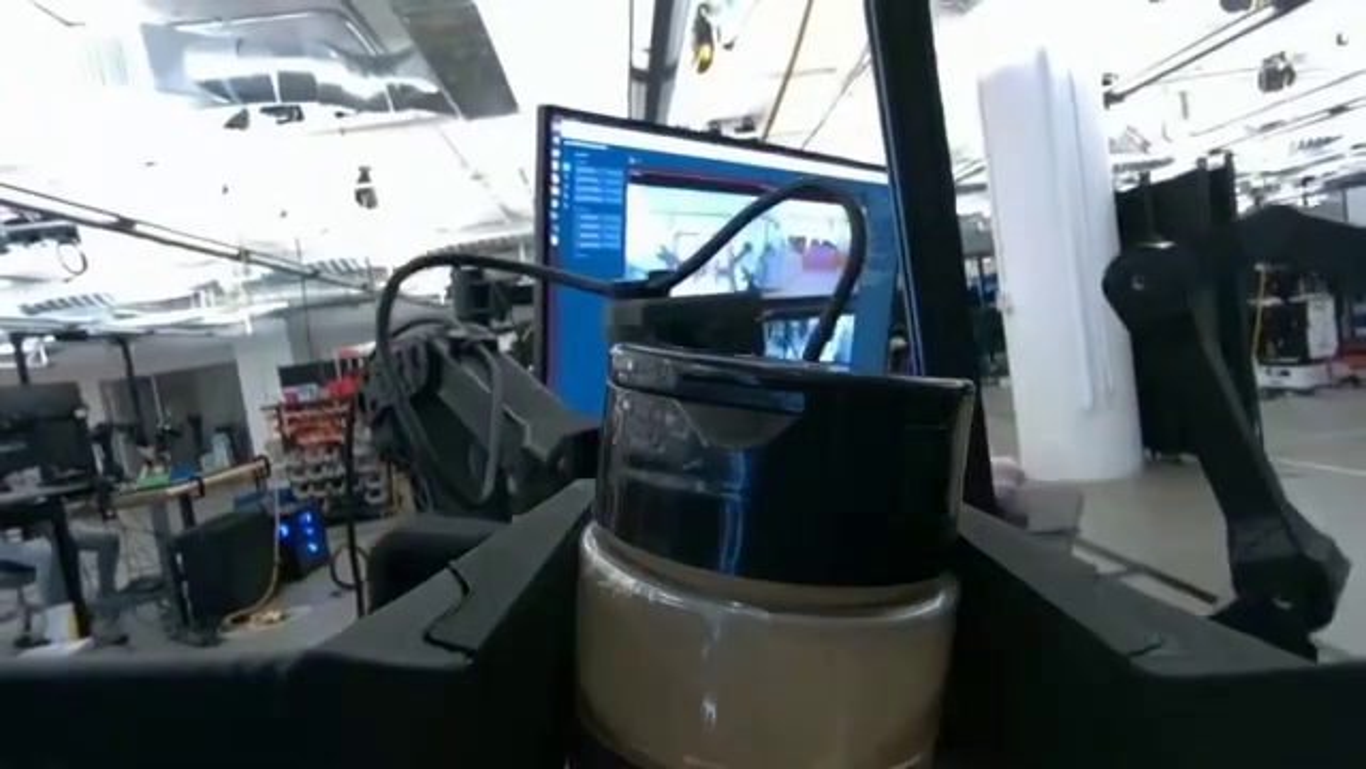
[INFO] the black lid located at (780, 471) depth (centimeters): 7.2
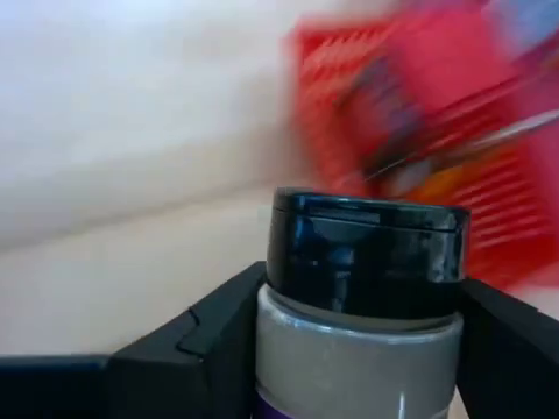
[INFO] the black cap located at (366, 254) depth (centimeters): 7.2
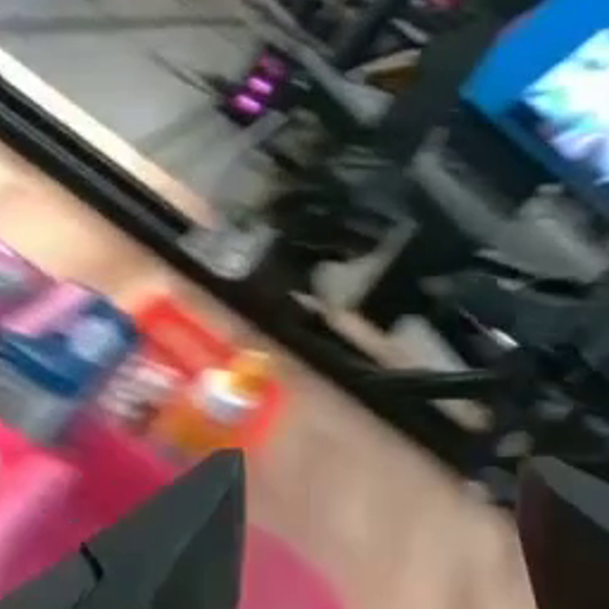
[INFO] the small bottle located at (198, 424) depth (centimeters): 39.7
